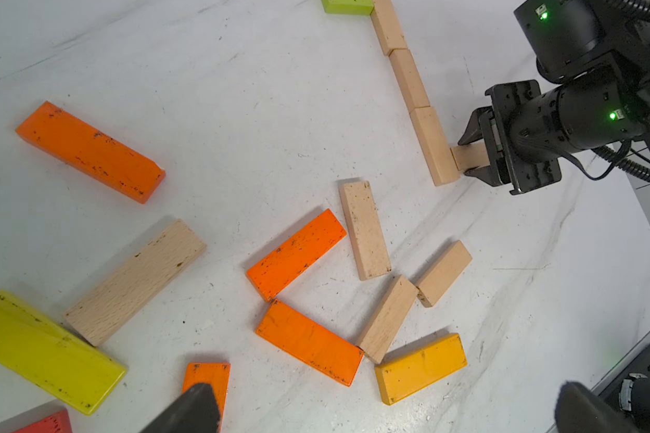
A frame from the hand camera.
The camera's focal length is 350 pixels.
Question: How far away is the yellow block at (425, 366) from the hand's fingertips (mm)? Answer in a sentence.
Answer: The gap between the jaw tips and the yellow block at (425, 366) is about 251 mm.

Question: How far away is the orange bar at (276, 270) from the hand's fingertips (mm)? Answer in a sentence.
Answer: The gap between the jaw tips and the orange bar at (276, 270) is about 212 mm.

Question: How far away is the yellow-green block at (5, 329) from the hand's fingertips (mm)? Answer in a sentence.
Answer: The gap between the jaw tips and the yellow-green block at (5, 329) is about 255 mm.

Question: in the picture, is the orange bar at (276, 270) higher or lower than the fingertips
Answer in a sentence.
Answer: In the picture, the orange bar at (276, 270) appears higher than the fingertips.

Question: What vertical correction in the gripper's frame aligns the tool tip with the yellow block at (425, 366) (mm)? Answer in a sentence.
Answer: In the end effector's frame, the vertical correction needed to align with the yellow block at (425, 366) is 187 mm down.

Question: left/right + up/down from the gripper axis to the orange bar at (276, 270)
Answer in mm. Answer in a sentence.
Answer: The alignment correction needed for the orange bar at (276, 270) in the gripper's frame is 82 mm left and 93 mm down.

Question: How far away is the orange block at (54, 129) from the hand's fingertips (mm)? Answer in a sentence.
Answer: The gap between the jaw tips and the orange block at (54, 129) is about 295 mm.

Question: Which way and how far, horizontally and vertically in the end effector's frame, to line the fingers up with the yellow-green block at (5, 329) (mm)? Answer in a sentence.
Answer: The sideways and vertical offset from the gripper's axis to the yellow-green block at (5, 329) is 225 mm left and 74 mm down.

